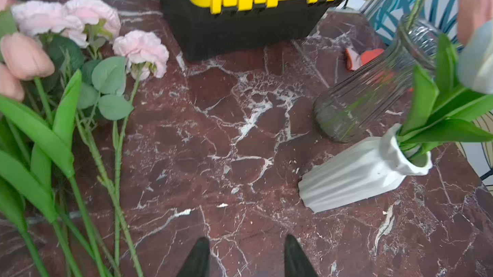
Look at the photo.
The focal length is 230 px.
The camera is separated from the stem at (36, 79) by 0.24 meters.
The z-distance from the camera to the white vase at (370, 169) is 0.25 meters.
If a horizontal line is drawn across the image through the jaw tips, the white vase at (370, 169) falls above it.
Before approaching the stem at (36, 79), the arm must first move 0.22 meters to the left and 0.01 meters up.
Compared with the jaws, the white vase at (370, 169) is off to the right.
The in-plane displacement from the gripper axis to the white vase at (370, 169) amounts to 0.14 meters to the right and 0.08 meters down.
